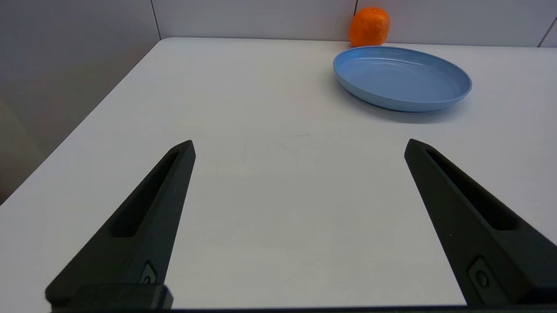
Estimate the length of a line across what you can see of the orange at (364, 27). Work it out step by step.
True size ≈ 7.0 cm
Edges: (350, 27), (389, 27)
Size in pixels = 389 - 350 = 39 px
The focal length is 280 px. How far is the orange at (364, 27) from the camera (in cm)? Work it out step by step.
Depth = focal length * true size / size in pixels = 280 * 7.0 / 39 = 50.3 cm
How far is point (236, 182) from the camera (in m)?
0.274
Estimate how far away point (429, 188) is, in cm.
10.3
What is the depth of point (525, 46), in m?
0.595
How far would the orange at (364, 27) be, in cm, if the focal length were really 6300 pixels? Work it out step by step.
Depth = focal length * true size / size in pixels = 6300 * 7.0 / 39 = 1130.8 cm
